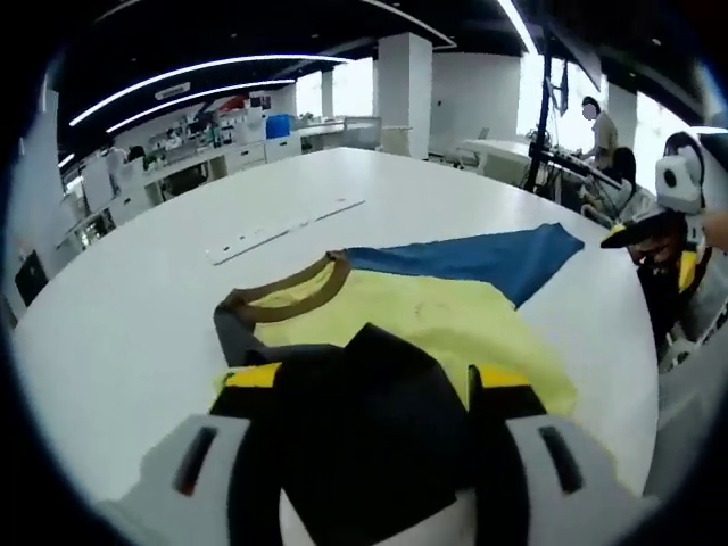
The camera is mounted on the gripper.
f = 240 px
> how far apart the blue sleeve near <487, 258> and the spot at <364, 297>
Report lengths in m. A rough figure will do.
Roughly 0.2 m
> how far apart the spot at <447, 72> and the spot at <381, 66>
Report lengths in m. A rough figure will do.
Roughly 1.5 m
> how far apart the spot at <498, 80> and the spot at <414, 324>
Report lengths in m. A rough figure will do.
Roughly 5.4 m
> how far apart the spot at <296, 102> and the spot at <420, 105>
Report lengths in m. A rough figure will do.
Roughly 4.3 m
